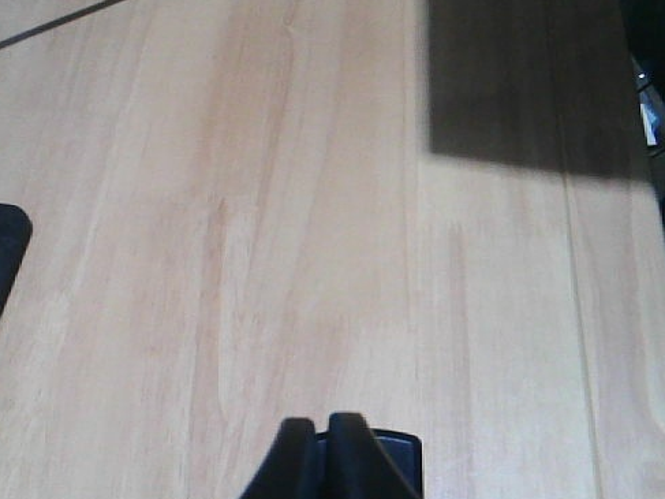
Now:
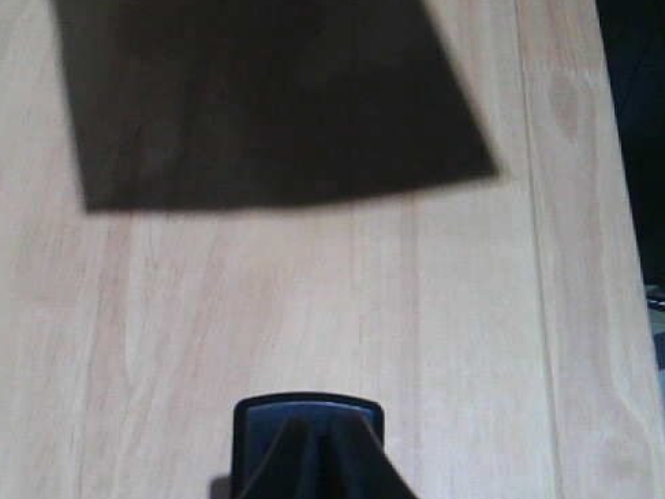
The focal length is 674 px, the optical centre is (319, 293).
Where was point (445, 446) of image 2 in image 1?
[495, 468]
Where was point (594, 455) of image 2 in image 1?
[633, 475]
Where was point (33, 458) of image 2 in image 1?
[150, 482]
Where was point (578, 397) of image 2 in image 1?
[617, 422]
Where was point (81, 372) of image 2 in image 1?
[185, 410]
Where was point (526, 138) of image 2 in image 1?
[564, 186]
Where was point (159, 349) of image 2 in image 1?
[246, 389]
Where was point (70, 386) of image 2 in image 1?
[176, 422]
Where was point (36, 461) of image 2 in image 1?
[152, 484]
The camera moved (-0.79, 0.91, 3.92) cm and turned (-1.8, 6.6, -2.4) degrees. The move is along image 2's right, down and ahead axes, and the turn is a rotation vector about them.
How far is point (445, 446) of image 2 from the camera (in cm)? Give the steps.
Same point in image 1: (495, 468)
Lens distortion: small
With the camera's turn undone = (495, 468) rotated by (1.8, -6.6, 2.4) degrees = (406, 447)
Disparity in x = 406 − 445 = -39 px
Pixels from centre = 406 − 319 = 87 px
Depth = (focal length × move right − pixels from centre × move ahead) / disparity = (674 × (-0.79) − 87 × 3.92) / (-39) = (-532.46 − 341.04) / (-39) = -873.5 / (-39) = 22.4 cm
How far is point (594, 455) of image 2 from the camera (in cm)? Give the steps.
Same point in image 1: (633, 475)
Lens distortion: small
With the camera's turn undone = (633, 475) rotated by (1.8, -6.6, 2.4) degrees = (534, 456)
Disparity in x = 534 − 594 = -60 px
Pixels from centre = 534 − 319 = 215 px
Depth = (focal length × move right − pixels from centre × move ahead) / disparity = (674 × (-0.79) − 215 × 3.92) / (-60) = (-532.46 − 842.8) / (-60) = -1375.26 / (-60) = 22.9 cm
